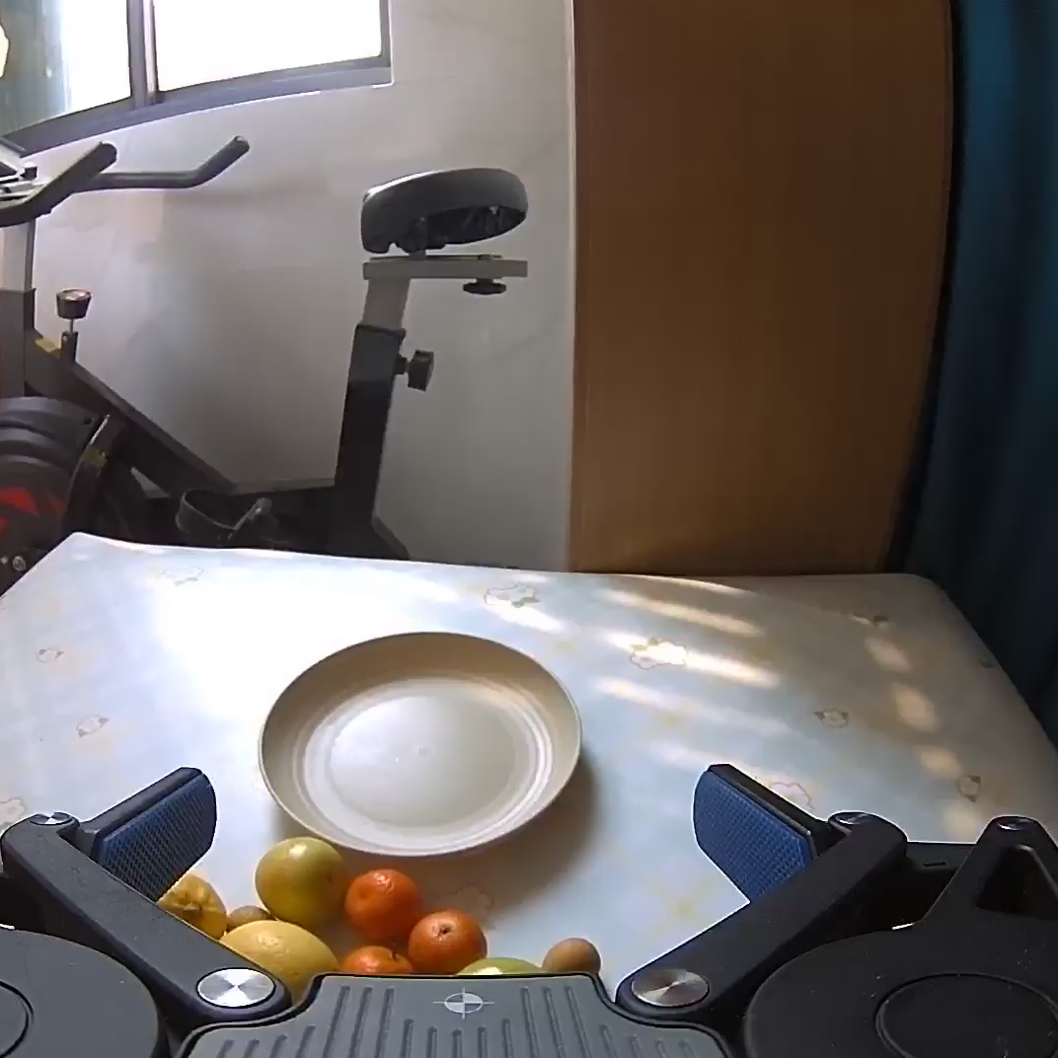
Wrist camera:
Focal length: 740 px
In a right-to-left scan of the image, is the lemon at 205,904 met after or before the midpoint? after
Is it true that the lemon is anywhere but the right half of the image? yes
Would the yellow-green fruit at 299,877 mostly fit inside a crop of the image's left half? yes
